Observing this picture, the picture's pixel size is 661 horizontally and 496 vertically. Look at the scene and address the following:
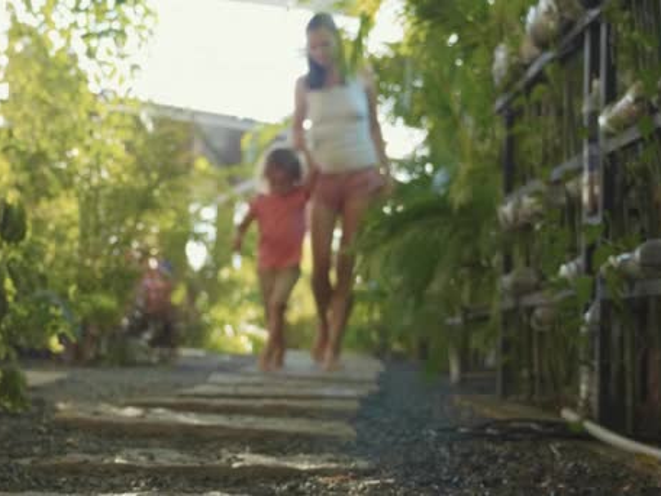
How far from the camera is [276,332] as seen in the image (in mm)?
4722

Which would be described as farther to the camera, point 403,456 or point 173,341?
point 173,341

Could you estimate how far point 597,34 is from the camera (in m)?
2.27

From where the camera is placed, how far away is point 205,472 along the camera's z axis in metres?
1.80

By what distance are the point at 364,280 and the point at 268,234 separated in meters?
1.52

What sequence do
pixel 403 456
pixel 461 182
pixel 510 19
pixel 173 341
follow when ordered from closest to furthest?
1. pixel 403 456
2. pixel 510 19
3. pixel 461 182
4. pixel 173 341

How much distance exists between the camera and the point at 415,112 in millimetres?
3904

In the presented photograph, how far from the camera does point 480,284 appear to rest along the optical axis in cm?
353

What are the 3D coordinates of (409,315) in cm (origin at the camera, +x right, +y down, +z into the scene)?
(26, 22, 338)

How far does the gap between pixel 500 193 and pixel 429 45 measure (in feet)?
2.14

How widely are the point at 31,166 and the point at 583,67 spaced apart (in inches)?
78.9

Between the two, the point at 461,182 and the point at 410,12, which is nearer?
the point at 410,12

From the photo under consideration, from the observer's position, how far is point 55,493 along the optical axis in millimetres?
1514

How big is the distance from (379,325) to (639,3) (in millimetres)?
5750

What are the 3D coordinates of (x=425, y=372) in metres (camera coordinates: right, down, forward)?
(0.30, 0.39, 3.23)

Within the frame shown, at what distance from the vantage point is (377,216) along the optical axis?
3520mm

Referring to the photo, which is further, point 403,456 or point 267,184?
point 267,184

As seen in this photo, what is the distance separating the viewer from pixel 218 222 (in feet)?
27.5

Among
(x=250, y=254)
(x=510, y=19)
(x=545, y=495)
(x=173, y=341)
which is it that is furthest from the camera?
(x=250, y=254)

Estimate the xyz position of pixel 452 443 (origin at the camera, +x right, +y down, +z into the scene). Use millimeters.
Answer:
(266, 424, 2211)

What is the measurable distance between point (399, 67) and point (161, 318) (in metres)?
2.80

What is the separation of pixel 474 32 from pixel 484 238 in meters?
0.65

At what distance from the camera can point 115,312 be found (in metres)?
5.42
